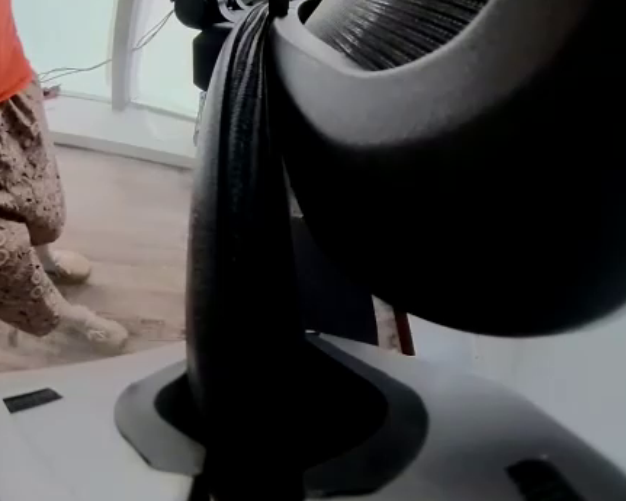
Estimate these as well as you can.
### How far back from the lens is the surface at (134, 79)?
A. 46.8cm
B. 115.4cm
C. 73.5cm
C. 73.5cm

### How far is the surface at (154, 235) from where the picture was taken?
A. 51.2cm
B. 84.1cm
B. 84.1cm

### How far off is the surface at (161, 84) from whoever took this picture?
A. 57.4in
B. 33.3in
B. 33.3in

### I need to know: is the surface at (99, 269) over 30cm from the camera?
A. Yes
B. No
A. Yes

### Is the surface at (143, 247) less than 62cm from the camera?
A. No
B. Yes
A. No

